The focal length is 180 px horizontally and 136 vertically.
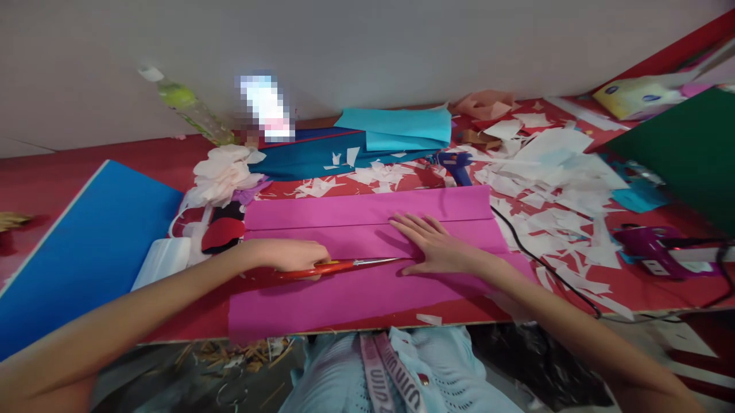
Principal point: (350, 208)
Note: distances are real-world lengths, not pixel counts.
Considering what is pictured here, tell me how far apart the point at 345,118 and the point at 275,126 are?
0.584 ft

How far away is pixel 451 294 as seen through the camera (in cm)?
29.1

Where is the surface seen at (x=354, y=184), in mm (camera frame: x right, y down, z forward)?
(8, -74, 410)

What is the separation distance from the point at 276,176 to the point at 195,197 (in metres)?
0.171

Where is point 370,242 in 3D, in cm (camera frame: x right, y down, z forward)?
(3.7, 8.1, 33.0)

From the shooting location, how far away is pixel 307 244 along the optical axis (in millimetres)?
245

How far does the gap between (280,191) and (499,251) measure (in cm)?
46.7

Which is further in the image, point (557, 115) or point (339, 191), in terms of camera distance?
point (557, 115)

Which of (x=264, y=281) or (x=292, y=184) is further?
(x=292, y=184)

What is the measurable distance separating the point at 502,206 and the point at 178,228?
2.264ft

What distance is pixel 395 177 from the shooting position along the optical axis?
404 mm

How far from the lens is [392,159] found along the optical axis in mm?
437

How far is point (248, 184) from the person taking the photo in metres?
0.422

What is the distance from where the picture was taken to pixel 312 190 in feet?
1.356

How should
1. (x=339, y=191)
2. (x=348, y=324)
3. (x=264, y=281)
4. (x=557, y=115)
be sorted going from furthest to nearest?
(x=557, y=115) → (x=339, y=191) → (x=264, y=281) → (x=348, y=324)

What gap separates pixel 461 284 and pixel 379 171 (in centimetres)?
32.5

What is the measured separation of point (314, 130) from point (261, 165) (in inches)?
7.00

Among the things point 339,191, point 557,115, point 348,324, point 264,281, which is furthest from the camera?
point 557,115

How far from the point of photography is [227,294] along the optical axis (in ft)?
1.064

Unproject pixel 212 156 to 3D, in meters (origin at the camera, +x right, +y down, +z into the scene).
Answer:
(-0.332, -0.166, 0.433)

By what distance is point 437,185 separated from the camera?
396 millimetres

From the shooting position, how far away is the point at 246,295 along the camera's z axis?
1.049 feet
